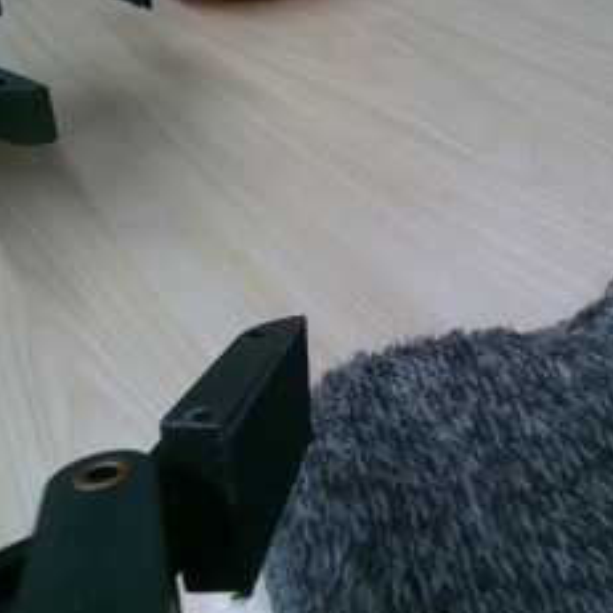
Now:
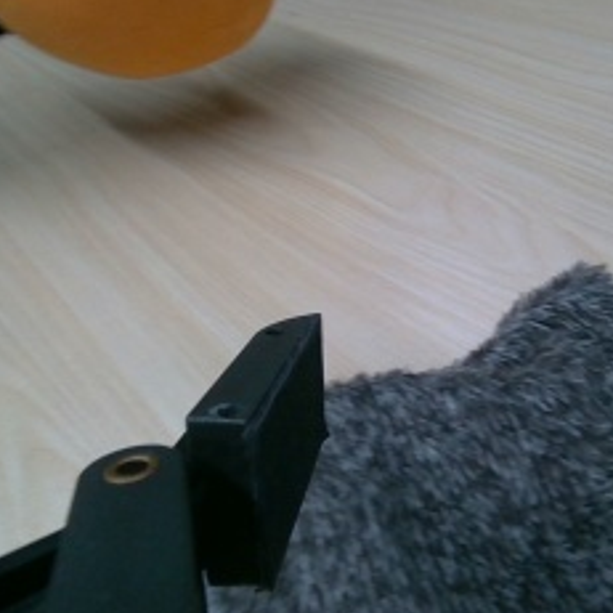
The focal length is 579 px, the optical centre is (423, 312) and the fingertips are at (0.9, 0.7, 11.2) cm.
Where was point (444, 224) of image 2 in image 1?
[530, 167]
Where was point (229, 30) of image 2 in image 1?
out of view
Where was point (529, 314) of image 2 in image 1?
out of view
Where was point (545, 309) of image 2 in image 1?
out of view
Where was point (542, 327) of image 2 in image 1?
out of view
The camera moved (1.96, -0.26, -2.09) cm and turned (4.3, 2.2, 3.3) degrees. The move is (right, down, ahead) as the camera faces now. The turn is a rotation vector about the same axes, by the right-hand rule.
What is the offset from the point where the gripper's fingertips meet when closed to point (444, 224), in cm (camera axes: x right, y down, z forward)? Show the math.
Match in image 1: (530, 167)
Lens distortion: small
Corrected for the turn = (530, 167) rotated by (-4.3, -2.2, -3.3) degrees = (499, 208)
Disparity in x = 499 - 444 = 55 px
Pixels from centre = 499 - 423 = 76 px
Depth = (focal length * move right - pixels from centre * move ahead) / disparity = (579 * 1.96 - 76 * (-2.09)) / 55 = (1134.84 - (-158.84)) / 55 = 1293.68 / 55 = 23.5 cm
Right of the camera = (x - centre x) * depth / focal length = (444 - 423) * 23.5 / 579 = 0.9 cm
Down from the camera = (y - centre y) * depth / focal length = (224 - 312) * 23.5 / 579 = -3.6 cm
Offset = (right, down, depth) - fingertips = (0.9, -3.6, 23.5) - (0.9, 0.7, 11.2) = (0.0, -4.3, 12.3) cm
Between the fingers? no
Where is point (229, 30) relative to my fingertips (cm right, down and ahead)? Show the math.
Match in image 1: out of view, so can't triangulate
Depth: about 27.8 cm
Right of the camera: about -9.4 cm
Down from the camera: about -13.7 cm
Offset = (right, down, depth) - fingertips = (-9.4, -13.7, 27.8) - (0.9, 0.7, 11.2) = (-10.3, -14.4, 16.6) cm
Between the fingers? no
